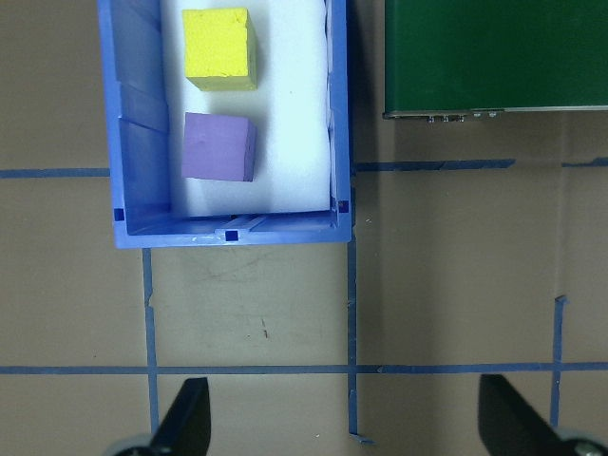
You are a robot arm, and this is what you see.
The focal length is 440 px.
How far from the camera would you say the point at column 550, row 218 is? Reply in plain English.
About 19.4 inches.
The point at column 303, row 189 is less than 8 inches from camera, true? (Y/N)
N
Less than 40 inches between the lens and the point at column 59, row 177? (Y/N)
Y
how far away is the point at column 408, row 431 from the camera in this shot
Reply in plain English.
Approximately 20.6 inches.
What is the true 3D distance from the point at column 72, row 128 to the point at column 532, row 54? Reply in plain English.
About 19.4 inches.
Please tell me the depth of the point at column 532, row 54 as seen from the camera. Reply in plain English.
Its depth is about 16.1 inches.
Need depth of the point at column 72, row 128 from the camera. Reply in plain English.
Approximately 19.9 inches.
